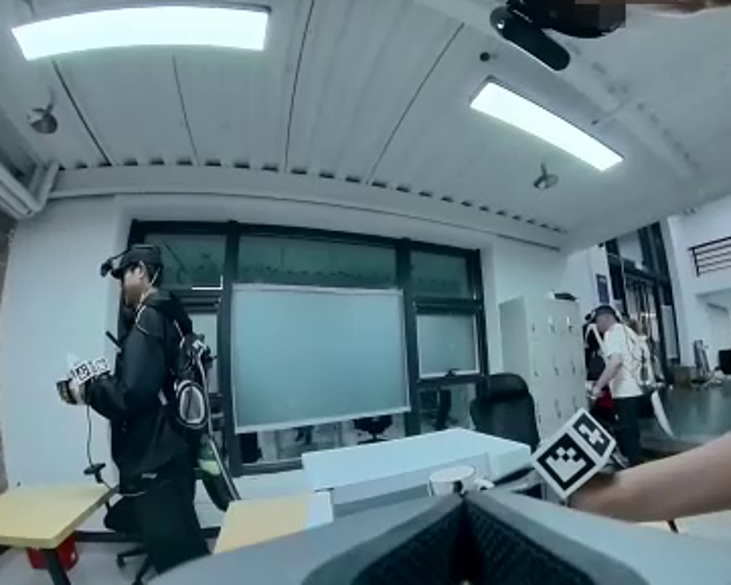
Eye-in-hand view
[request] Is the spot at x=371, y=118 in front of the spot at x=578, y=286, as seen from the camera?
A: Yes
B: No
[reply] A
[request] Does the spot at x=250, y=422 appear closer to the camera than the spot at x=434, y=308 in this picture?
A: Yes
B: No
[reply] A
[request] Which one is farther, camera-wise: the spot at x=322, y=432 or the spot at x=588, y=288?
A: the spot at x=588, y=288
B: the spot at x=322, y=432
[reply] A
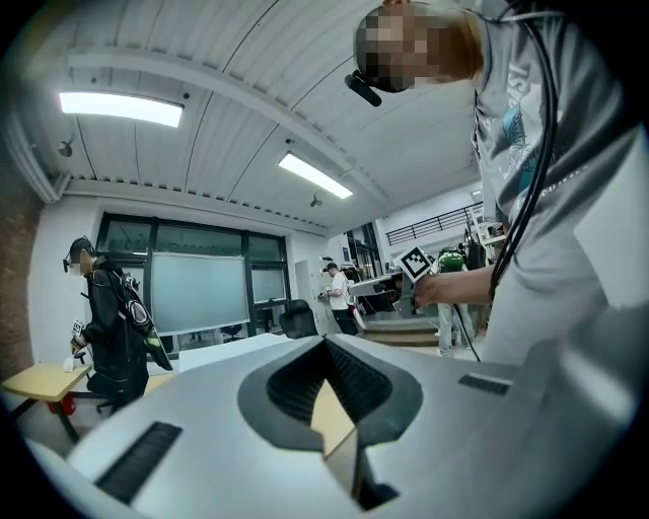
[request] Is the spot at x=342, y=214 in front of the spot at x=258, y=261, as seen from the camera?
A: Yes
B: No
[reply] B
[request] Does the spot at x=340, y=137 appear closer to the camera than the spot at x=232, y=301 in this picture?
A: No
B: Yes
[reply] B
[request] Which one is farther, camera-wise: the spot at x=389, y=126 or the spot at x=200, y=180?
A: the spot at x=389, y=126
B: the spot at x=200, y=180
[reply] B
